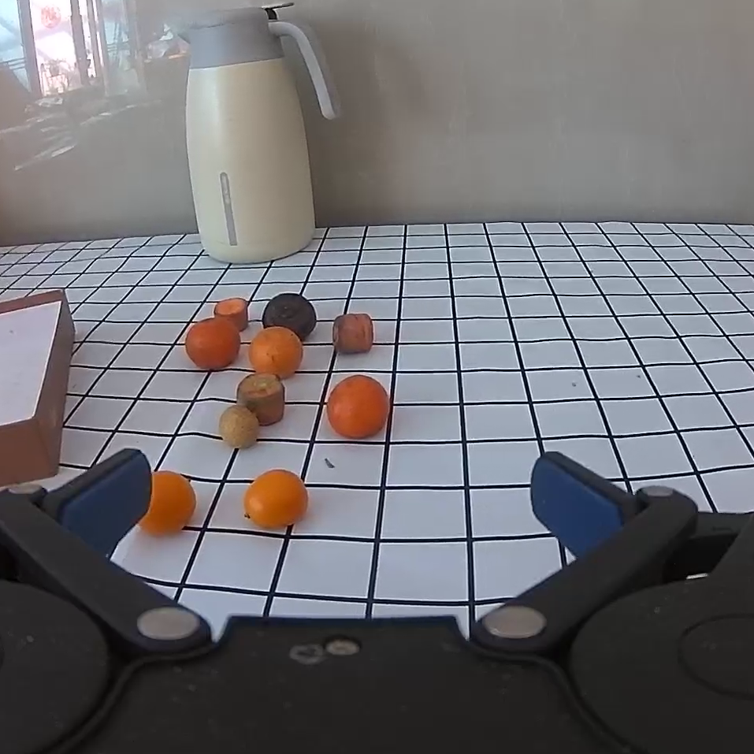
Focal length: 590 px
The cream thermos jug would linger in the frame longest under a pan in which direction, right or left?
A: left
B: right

A: left

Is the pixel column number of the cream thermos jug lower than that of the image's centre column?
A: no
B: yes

B: yes

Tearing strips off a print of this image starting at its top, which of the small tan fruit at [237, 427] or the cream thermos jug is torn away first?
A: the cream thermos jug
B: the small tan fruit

A: the cream thermos jug

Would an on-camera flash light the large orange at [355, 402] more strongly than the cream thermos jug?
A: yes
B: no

A: yes

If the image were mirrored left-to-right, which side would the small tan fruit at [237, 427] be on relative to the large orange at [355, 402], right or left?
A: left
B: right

B: right

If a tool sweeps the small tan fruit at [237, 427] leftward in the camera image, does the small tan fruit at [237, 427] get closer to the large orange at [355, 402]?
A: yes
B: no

B: no

